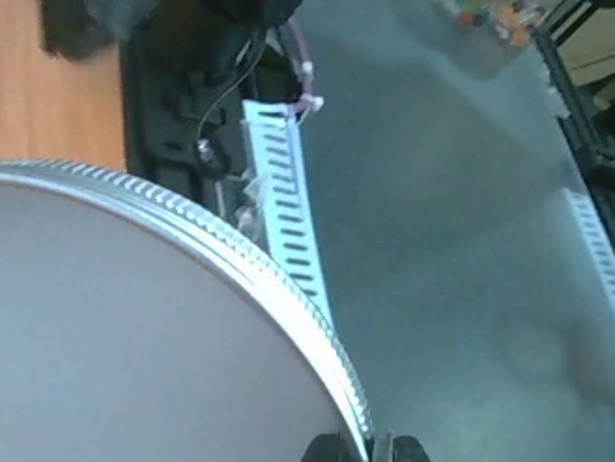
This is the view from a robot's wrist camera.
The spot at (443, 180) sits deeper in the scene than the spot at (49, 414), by 517 mm.
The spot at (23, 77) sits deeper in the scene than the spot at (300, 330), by 353 mm.
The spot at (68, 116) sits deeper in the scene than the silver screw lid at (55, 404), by 338 mm.
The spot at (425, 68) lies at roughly 704 mm from the camera.
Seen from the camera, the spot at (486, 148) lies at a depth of 688 mm.
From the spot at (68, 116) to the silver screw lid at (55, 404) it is 366 mm.
